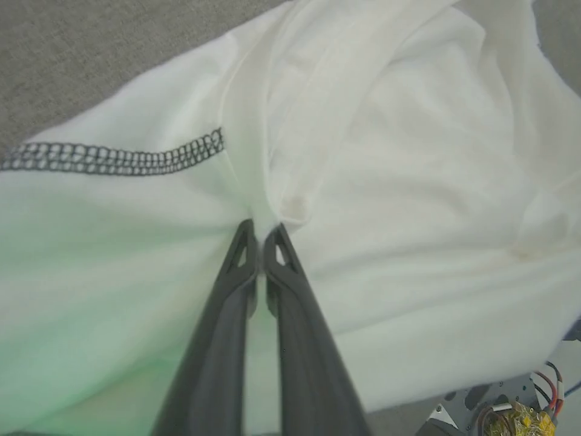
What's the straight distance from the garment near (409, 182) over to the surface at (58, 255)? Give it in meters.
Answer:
0.142
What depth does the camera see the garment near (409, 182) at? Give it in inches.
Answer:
5.6
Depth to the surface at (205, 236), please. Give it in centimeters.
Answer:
10.5
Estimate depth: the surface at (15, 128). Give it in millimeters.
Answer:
86
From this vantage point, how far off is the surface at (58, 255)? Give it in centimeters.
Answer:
8.6
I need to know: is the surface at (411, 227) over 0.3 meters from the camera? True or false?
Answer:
false
